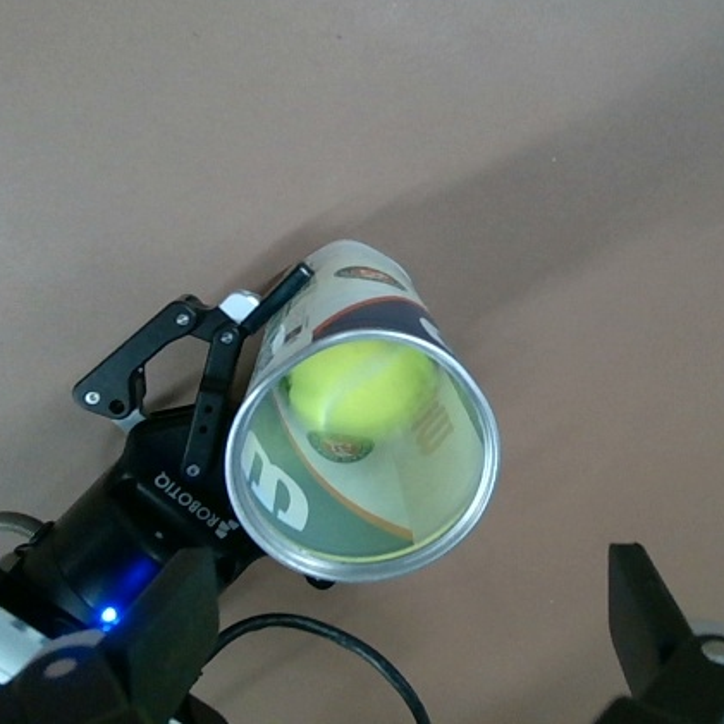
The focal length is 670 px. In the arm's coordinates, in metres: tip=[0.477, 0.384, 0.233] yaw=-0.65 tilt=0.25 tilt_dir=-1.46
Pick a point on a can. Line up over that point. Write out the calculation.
Can: pixel (356, 492)
Spot straight below the gripper: (383, 400)
Gap right in the picture ≈ -0.013 m
Gap up in the picture ≈ -0.026 m
Picture right, in the arm's axes = (cos(yaw), sin(yaw)) = (cos(-0.65), sin(-0.65)) = (0.796, -0.605)
Picture up, in the arm's axes = (-sin(yaw), cos(yaw)) = (0.605, 0.796)
Move = gap right × picture right + gap up × picture up = -0.013 × (0.796, -0.605) + (-0.026) × (0.605, 0.796) = (-0.026, -0.013) m
New position = tip + move = (0.477, 0.384) + (-0.026, -0.013) = (0.451, 0.371) m
Length of the move = √((-0.026)² + (-0.013)²) = 0.029 m
Lined up before moving (within 0.02 m)? 0.029 ≥ 0.02, so no
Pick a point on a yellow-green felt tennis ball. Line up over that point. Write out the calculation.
Yellow-green felt tennis ball: pixel (360, 387)
Spot straight below the gripper: (383, 400)
Gap right in the picture ≈ -0.008 m
Gap up in the picture ≈ 0.006 m
Picture right, in the arm's axes = (cos(yaw), sin(yaw)) = (cos(-0.65), sin(-0.65)) = (0.796, -0.605)
Picture up, in the arm's axes = (-sin(yaw), cos(yaw)) = (0.605, 0.796)
Move = gap right × picture right + gap up × picture up = -0.008 × (0.796, -0.605) + 0.006 × (0.605, 0.796) = (-0.003, 0.010) m
New position = tip + move = (0.477, 0.384) + (-0.003, 0.010) = (0.474, 0.394) m
Length of the move = √((-0.003)² + 0.010²) = 0.010 m
Lined up before moving (within 0.02 m)? 0.010 < 0.02, so yes
